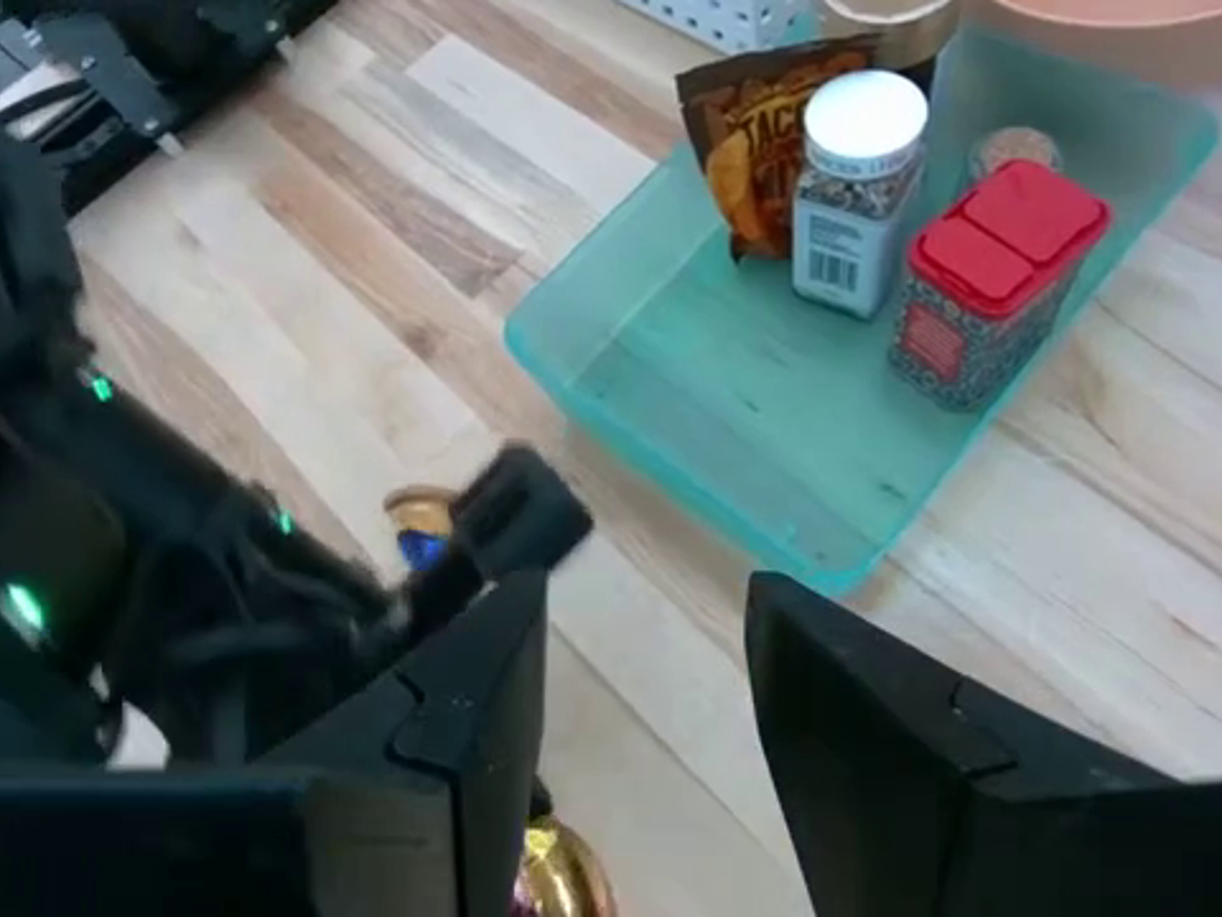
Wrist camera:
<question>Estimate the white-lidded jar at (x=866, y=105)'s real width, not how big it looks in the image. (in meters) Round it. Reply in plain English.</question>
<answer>For the white-lidded jar at (x=866, y=105), the width is 0.05 meters.</answer>
